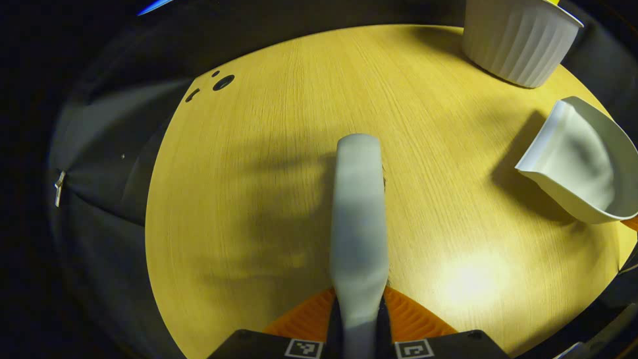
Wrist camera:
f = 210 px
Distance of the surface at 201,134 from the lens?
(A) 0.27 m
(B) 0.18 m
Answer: (A)
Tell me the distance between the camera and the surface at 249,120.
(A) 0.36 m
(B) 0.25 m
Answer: (B)
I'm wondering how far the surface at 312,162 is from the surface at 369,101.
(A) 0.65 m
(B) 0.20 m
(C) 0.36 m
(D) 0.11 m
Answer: (D)
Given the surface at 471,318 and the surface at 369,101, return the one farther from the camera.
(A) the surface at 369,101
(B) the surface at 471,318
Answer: (A)
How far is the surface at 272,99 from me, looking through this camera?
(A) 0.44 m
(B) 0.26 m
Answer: (B)
